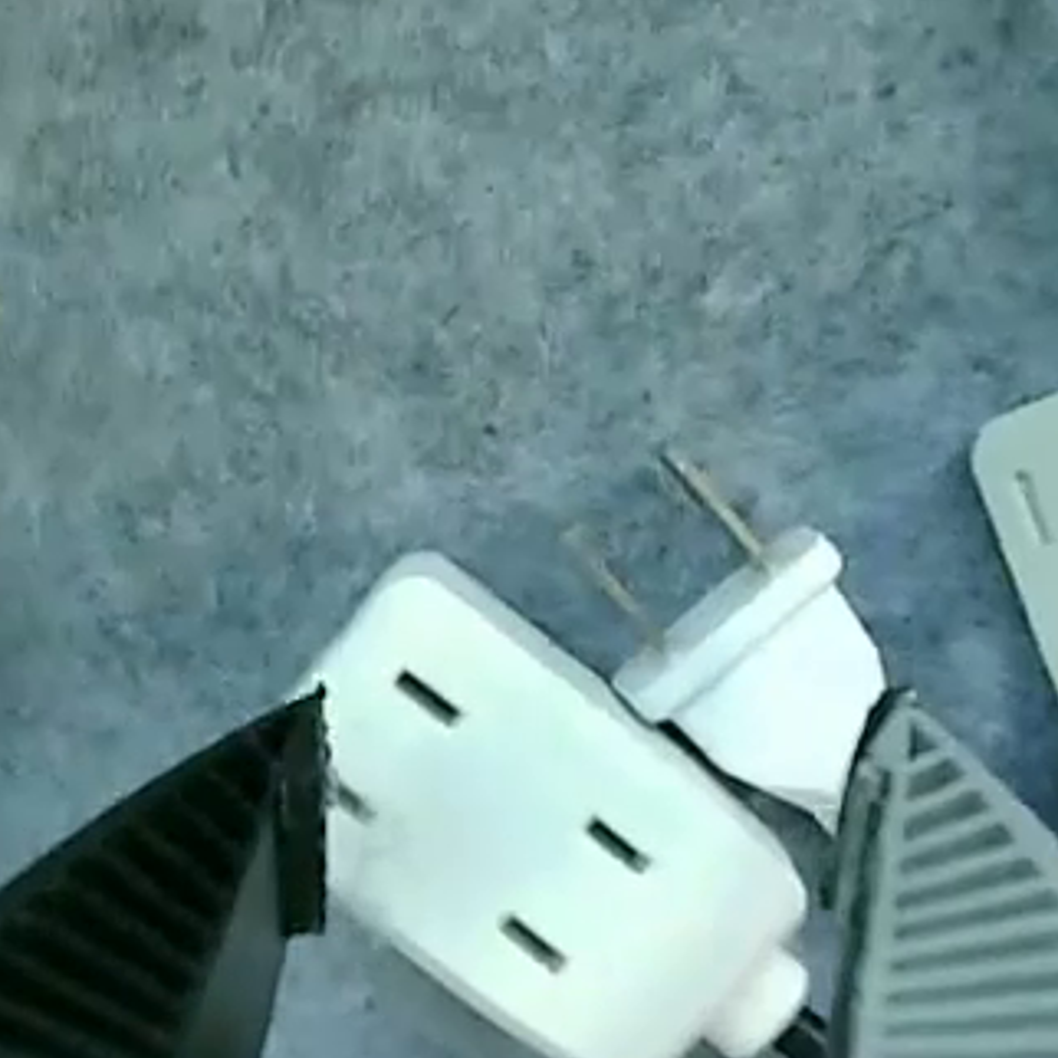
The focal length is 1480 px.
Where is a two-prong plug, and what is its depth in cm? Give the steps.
Pixel: (744, 632)
Edge pixels: (684, 732), (798, 529)
Span in pixels = √((798 − 684)² + (732 − 529)²) = 233 px
Real span ≈ 2.3 cm
Depth = focal length × real span / span in pixels = 1480 × 2.3 / 233 = 14.6 cm
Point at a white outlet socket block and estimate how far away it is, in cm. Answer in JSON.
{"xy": [550, 855], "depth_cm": 13.7}
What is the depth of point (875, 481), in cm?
14.9
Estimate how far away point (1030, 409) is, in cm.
13.7
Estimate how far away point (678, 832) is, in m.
0.137
